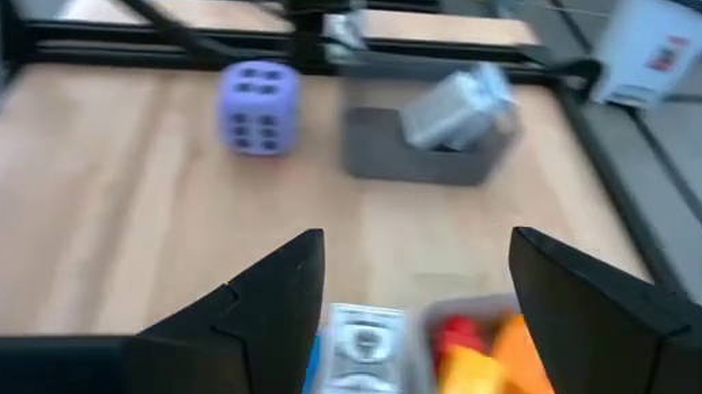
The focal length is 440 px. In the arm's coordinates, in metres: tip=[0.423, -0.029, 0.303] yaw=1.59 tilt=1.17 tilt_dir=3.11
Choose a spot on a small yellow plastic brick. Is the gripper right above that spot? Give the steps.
Small yellow plastic brick: at (472, 377)
Where the gripper would land: below the image
Offset right in the image ≈ 0.079 m
Offset up in the image ≈ 0.049 m
Image right, in the arm's axes = (cos(yaw), sin(yaw)) = (cos(1.59), sin(1.59)) = (-0.019, 1.000)
Image up, in the arm's axes = (-sin(yaw), cos(yaw)) = (-1.000, -0.019)
Move = offset right × image right + offset up × image up = 0.079 × (-0.019, 1.000) + 0.049 × (-1.000, -0.019) = (-0.051, 0.078) m
Target = tip + move = (0.423, -0.029) + (-0.051, 0.078) = (0.372, 0.049) m
Distance to move = √((-0.051)² + 0.078²) = 0.093 m
Lined up (within 0.02 m)? 0.093 ≥ 0.02, so no
